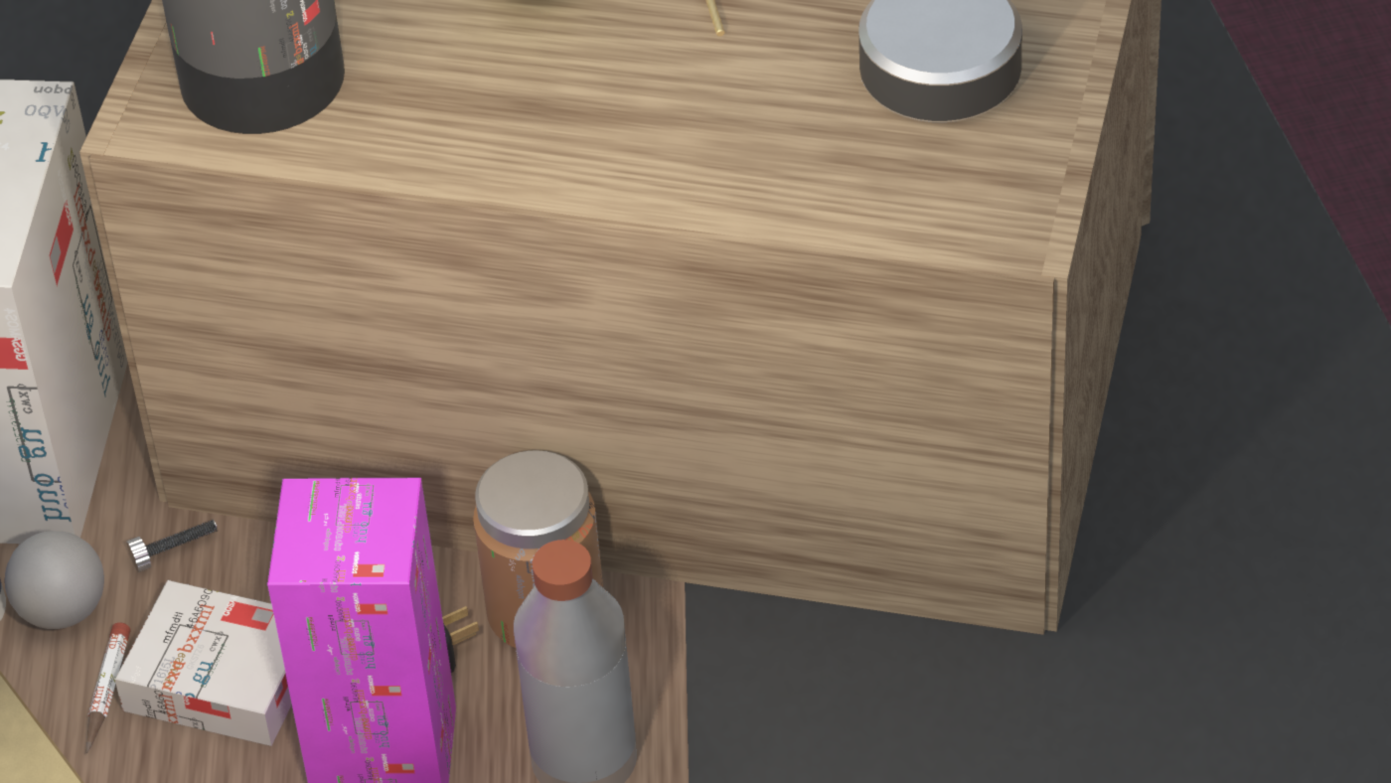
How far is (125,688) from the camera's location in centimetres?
211.8

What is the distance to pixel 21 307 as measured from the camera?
2082mm

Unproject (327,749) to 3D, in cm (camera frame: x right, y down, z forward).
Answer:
(-19.3, 18.8, 204.1)

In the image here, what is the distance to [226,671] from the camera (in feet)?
6.935

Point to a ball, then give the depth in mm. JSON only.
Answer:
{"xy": [54, 579], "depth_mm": 2140}

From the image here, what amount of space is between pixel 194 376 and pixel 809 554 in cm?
35.3

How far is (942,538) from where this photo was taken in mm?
2100

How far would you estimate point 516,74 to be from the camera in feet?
6.757

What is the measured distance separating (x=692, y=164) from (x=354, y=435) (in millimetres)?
275

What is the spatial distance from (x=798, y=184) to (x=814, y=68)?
88mm

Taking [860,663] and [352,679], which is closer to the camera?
[352,679]

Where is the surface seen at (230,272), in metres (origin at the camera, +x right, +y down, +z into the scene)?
(-0.248, -0.063, 2.073)

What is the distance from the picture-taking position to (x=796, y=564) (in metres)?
2.145

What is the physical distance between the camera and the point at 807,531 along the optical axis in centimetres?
212.2

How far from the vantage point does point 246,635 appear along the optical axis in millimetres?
2130

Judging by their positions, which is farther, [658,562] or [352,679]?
[658,562]

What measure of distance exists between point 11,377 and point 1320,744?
0.735m
